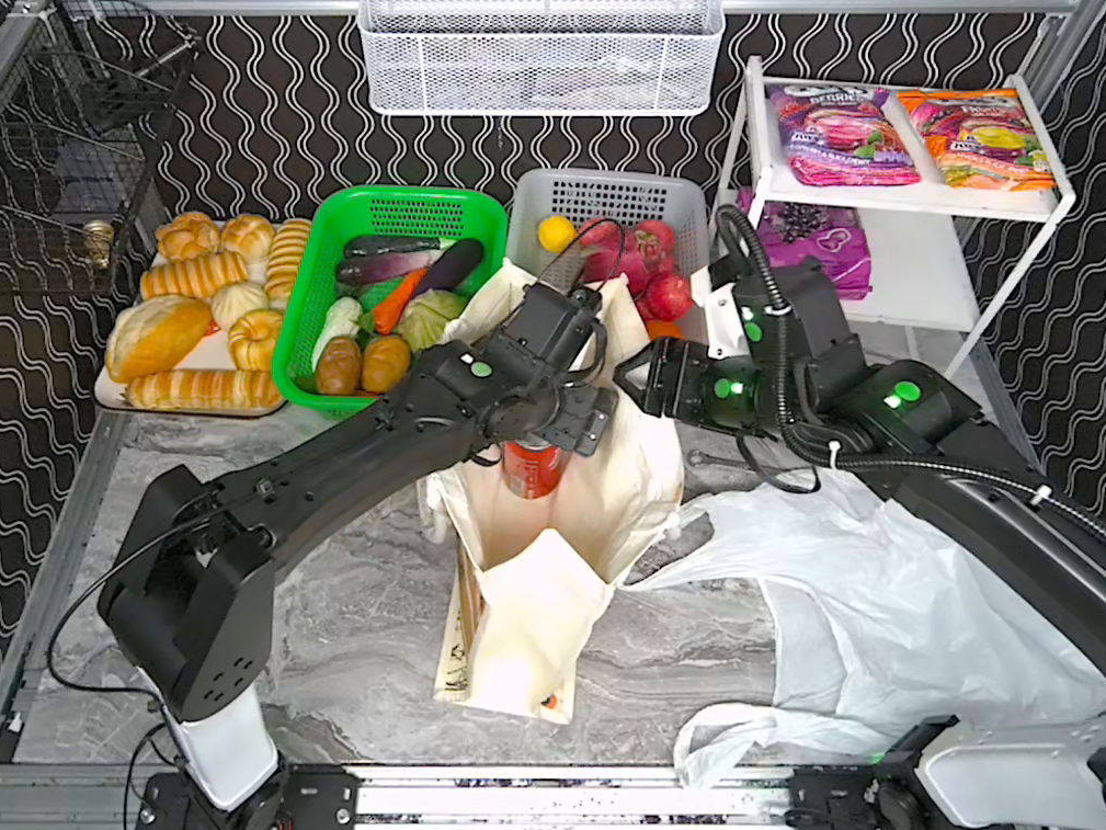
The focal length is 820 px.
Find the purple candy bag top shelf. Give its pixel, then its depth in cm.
(836, 137), 81.0 cm
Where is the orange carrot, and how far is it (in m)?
(394, 306), 1.087 m
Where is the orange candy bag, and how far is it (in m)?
(981, 140), 0.813 m
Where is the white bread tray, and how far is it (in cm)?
(213, 354), 110.3 cm
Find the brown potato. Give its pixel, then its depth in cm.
(340, 360), 98.3 cm
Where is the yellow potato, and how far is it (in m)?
(383, 354), 1.022 m
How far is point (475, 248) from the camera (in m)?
1.174
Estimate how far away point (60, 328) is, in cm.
100.3
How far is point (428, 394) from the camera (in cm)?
58.6
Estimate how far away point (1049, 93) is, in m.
1.027
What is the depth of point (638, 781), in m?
0.792
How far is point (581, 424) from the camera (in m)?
0.760
